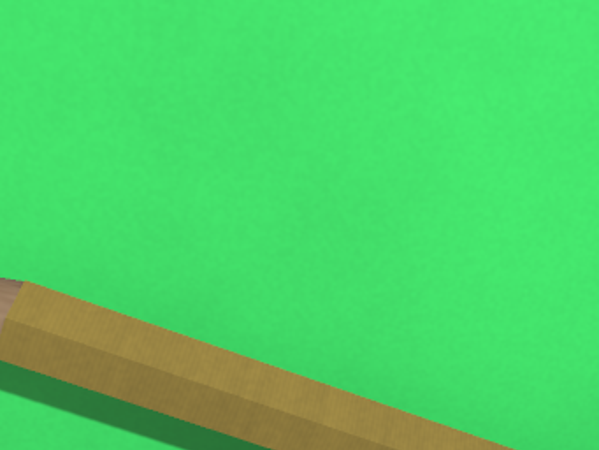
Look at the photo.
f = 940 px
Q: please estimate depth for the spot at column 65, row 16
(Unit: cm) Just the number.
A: 9.9
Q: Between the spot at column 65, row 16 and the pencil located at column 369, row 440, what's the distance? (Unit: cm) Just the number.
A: 5.6
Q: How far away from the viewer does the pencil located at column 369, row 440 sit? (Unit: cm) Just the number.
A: 10.5
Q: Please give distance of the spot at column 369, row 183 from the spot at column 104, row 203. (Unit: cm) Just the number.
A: 2.9
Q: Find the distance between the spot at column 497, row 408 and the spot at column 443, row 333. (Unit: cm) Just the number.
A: 1.3
